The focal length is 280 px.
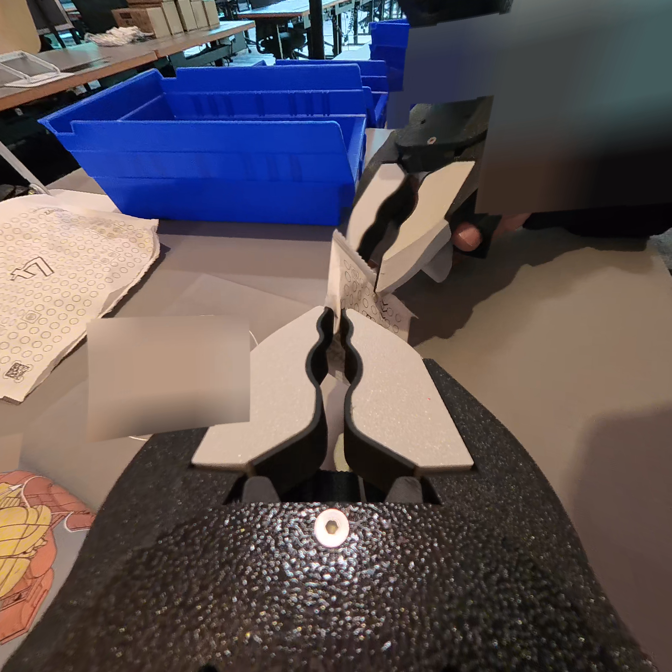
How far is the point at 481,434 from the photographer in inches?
2.75

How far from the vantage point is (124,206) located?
33.1 centimetres

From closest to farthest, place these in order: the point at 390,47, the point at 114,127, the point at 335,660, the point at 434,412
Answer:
the point at 335,660 → the point at 434,412 → the point at 114,127 → the point at 390,47

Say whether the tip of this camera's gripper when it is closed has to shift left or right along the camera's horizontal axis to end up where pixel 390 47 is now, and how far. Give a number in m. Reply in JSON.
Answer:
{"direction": "right", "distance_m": 0.123}

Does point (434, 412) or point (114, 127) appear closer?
point (434, 412)

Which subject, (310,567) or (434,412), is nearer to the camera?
(310,567)

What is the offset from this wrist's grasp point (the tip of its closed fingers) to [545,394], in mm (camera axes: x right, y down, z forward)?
(142, 51, 48)

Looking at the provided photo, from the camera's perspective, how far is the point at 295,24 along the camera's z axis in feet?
11.053

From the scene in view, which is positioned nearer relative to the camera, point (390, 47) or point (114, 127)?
point (114, 127)

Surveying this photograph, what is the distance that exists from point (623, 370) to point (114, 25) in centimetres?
331.5

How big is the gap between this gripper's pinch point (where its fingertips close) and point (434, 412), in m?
0.079

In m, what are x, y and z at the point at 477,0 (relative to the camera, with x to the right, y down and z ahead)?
(0.068, -0.161, 0.136)

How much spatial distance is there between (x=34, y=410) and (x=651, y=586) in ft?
1.205

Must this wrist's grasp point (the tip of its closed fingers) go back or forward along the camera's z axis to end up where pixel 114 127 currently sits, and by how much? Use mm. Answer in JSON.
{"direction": "forward", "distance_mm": 112}

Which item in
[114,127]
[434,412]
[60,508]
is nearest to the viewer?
[434,412]

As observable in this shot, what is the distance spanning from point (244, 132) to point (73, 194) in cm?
30.9

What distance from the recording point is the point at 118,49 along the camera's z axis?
1657 millimetres

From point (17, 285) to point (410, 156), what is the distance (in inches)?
13.15

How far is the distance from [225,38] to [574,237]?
10.326ft

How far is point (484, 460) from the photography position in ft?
0.210

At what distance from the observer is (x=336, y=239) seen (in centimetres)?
15.1

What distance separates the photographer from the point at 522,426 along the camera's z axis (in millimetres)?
178

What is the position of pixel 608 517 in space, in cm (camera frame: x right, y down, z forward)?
(14.3, 9.5, 14.8)

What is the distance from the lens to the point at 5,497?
130 millimetres

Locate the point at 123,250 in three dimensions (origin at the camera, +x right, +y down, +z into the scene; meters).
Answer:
(-0.207, -0.084, 0.275)

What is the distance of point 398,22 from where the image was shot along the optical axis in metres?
0.611

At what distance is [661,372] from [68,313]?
0.452 metres
